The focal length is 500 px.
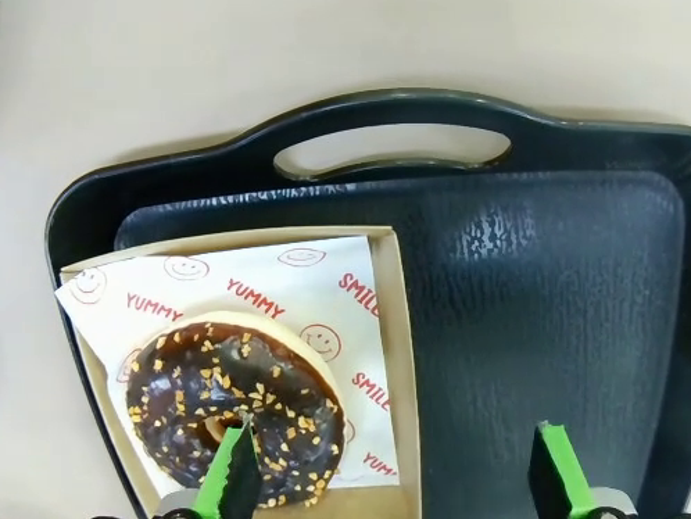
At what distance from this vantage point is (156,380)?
0.179 metres

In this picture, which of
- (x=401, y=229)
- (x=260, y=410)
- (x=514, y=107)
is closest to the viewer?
(x=514, y=107)

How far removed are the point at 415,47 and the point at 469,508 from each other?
0.715 ft

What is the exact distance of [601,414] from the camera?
8.24 inches

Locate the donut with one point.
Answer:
(232, 407)

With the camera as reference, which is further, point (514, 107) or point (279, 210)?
point (279, 210)

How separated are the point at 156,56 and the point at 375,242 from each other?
0.119m

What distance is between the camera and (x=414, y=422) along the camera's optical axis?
207 millimetres

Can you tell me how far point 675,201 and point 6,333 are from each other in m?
0.336

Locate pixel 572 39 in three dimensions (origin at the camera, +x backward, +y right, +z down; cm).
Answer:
(-17.0, 8.6, -8.8)

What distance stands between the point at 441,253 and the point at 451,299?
0.020 metres

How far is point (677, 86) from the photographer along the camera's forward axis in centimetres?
17.0

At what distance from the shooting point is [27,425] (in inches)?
9.77

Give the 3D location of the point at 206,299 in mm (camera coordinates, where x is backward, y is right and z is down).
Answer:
(-181, -52, 14)

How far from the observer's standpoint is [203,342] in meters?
0.175

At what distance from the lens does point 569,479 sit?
0.095m

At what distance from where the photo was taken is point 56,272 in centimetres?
18.4

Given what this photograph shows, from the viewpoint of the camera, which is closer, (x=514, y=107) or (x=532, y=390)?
(x=514, y=107)
